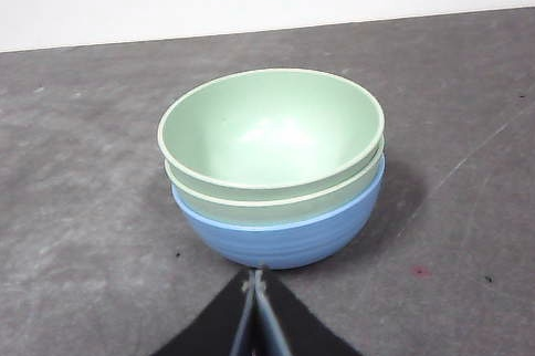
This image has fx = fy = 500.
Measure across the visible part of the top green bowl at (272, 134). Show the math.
True size: about 12.8 cm
Edge pixels: (159, 144), (383, 124)
Size in the image = sqrt((383 - 159)^2 + (144 - 124)^2) = 225 px
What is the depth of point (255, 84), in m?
0.358
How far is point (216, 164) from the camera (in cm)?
35.2
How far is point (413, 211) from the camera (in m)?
0.345
